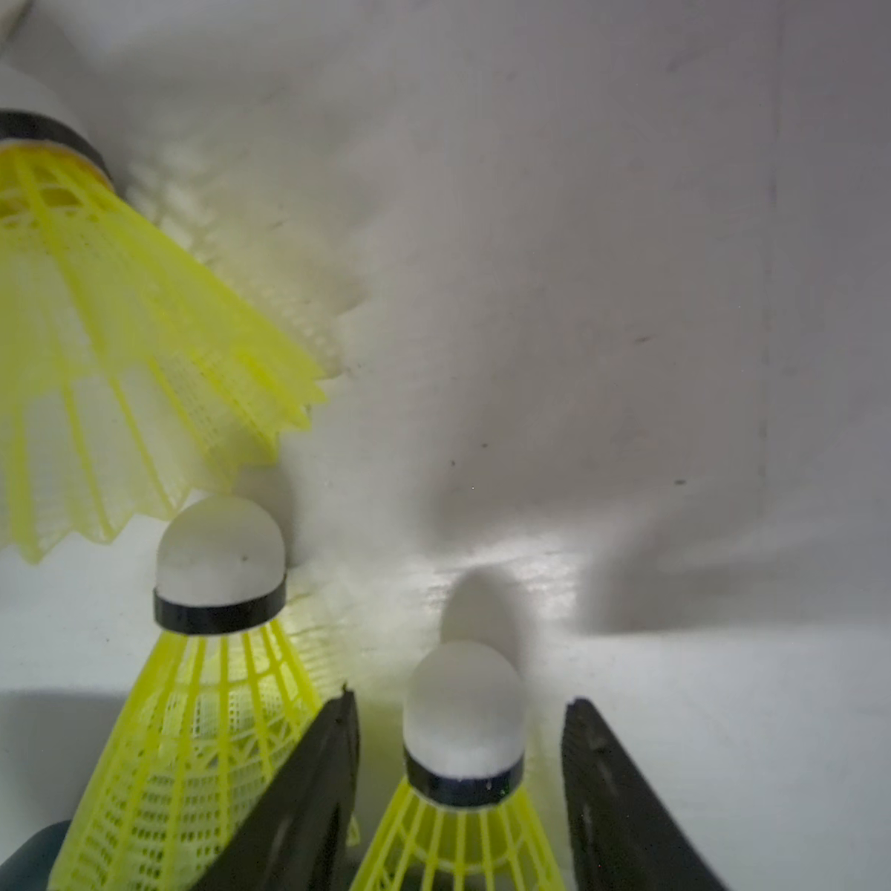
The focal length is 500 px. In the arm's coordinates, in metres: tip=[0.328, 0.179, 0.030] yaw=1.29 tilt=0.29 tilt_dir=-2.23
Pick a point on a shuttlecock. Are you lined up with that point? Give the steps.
Shuttlecock: pixel (461, 830)
Where the gripper would land: (455, 707)
Offset right in the image ≈ 0.004 m
Offset up in the image ≈ -0.019 m
Image right, in the arm's axes = (cos(yaw), sin(yaw)) = (cos(1.29), sin(1.29)) = (0.277, 0.961)
Image up, in the arm's axes = (-sin(yaw), cos(yaw)) = (-0.961, 0.277)
Move = offset right × image right + offset up × image up = 0.004 × (0.277, 0.961) + (-0.019) × (-0.961, 0.277) = (0.019, -0.001) m
New position = tip + move = (0.328, 0.179) + (0.019, -0.001) = (0.347, 0.178) m
Length of the move = √(0.019² + (-0.001)²) = 0.019 m
Lined up (within 0.02 m)? 0.019 < 0.02, so yes
